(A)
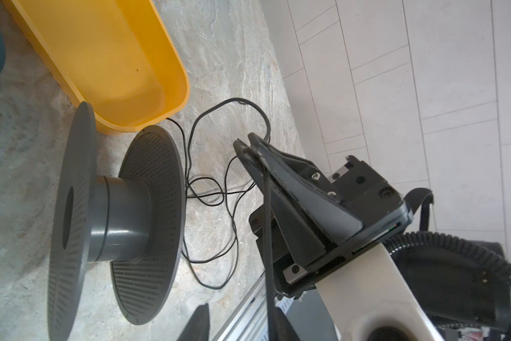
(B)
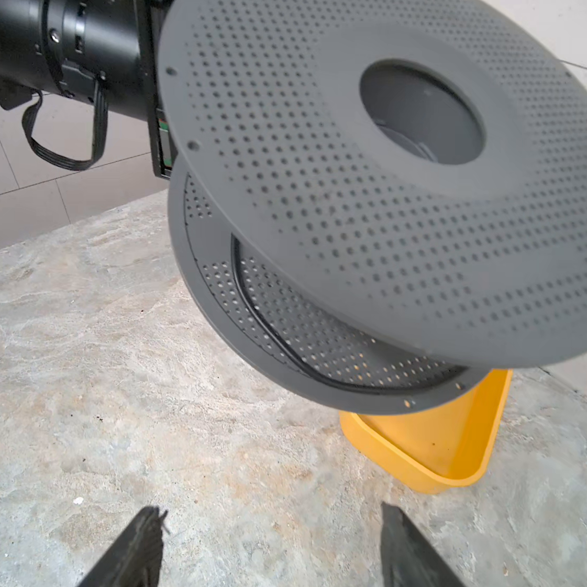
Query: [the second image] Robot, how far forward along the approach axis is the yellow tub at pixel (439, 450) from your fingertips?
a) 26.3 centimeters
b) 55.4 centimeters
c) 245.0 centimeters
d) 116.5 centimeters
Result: a)
